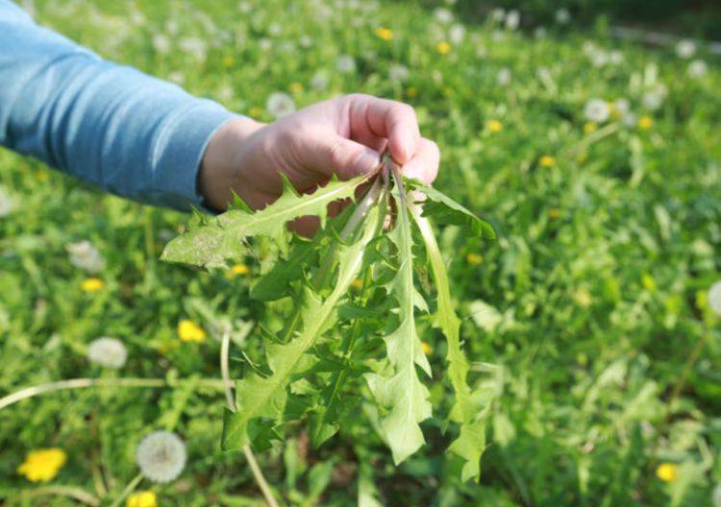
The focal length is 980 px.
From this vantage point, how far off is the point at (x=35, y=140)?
Approximately 100.3 cm.
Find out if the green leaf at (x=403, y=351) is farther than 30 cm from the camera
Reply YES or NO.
YES.
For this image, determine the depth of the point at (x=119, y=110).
Approximately 96.1 cm.
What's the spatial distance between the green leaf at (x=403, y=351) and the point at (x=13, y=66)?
Approximately 55.1 cm.
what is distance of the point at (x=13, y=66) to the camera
Approximately 98.9 cm.
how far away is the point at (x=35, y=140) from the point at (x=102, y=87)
Approximately 9.3 cm.
